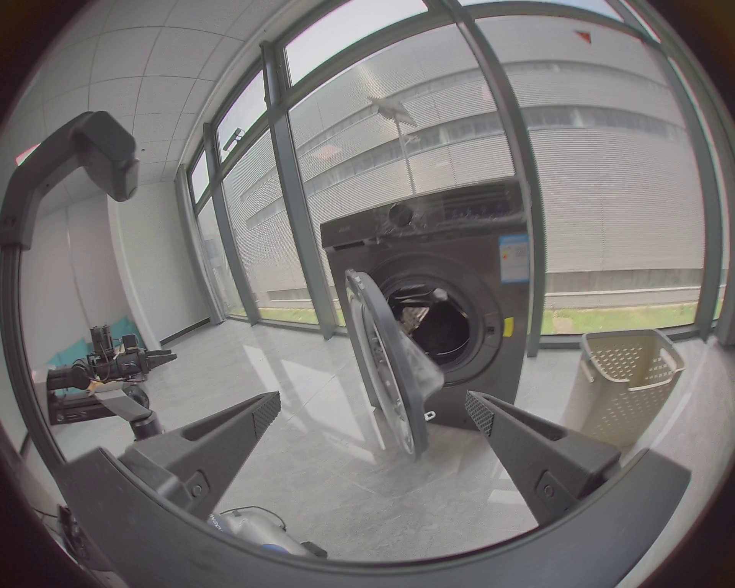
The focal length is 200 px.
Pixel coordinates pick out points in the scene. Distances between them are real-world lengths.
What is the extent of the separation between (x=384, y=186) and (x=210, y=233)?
2.853m

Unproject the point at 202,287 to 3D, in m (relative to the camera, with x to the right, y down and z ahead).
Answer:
(-2.776, -0.109, 2.736)

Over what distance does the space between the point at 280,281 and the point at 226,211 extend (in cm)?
128.2

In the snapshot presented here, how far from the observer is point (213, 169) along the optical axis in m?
1.870

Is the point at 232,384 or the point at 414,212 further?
the point at 232,384

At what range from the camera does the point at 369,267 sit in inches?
23.01

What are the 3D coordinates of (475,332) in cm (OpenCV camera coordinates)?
(29.1, 10.6, 49.6)

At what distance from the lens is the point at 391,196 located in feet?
3.650

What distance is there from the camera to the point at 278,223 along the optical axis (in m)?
1.690

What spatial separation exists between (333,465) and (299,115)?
220.7 centimetres

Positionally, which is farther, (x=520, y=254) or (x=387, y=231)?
(x=387, y=231)

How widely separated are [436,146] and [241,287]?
2540 mm

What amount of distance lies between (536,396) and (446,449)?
1.533 feet

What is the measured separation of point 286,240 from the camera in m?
1.707

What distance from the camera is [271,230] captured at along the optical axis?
1768 millimetres

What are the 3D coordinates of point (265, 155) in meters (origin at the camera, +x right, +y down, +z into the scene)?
(-0.960, -1.286, 1.496)

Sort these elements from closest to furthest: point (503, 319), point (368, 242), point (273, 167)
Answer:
point (503, 319)
point (368, 242)
point (273, 167)

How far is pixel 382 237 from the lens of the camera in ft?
1.709

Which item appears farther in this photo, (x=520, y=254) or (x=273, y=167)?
(x=273, y=167)

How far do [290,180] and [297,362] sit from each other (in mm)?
1375

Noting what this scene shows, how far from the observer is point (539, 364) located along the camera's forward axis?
0.791 meters

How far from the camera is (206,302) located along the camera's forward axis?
279.5cm

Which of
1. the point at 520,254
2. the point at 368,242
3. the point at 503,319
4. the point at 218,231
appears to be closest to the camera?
the point at 520,254
